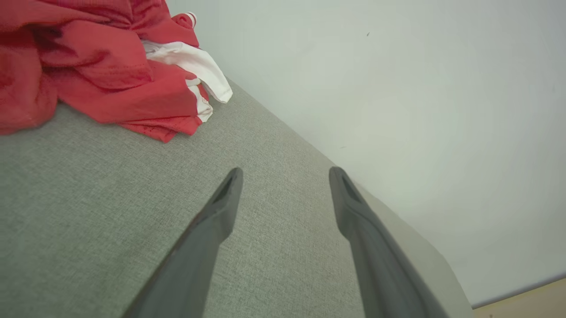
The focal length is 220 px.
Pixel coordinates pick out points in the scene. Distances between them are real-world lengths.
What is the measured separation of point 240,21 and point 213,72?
0.310 meters

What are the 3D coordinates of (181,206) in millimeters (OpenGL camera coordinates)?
(-90, -33, -185)

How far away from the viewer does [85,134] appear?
16.7 centimetres

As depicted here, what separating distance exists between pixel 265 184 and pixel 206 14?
0.467 m

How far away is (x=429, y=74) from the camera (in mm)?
530

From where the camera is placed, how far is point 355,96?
0.570 m

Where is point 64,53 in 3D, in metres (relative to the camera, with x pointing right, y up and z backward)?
(-0.170, 0.089, -0.152)

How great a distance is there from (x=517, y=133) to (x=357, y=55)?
1.767ft

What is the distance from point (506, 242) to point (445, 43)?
2.857 feet

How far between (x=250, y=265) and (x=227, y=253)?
0.024 meters

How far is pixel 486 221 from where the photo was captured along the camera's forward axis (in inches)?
30.50

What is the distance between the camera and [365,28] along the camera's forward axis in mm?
486

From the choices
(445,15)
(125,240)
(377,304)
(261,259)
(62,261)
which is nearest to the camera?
(377,304)

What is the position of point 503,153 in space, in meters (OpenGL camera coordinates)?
(0.679, 0.048, -0.630)

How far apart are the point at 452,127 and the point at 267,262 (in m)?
0.670

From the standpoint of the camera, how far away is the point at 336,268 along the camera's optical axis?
10.33 inches

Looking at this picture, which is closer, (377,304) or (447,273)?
(377,304)

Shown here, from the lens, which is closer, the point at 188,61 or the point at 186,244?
the point at 186,244

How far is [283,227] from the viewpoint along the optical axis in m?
0.244

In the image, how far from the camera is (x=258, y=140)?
0.323 metres

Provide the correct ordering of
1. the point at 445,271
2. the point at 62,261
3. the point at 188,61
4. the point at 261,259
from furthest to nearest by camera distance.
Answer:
the point at 445,271, the point at 188,61, the point at 261,259, the point at 62,261

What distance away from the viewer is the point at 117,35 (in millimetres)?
171

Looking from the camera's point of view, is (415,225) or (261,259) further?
(415,225)
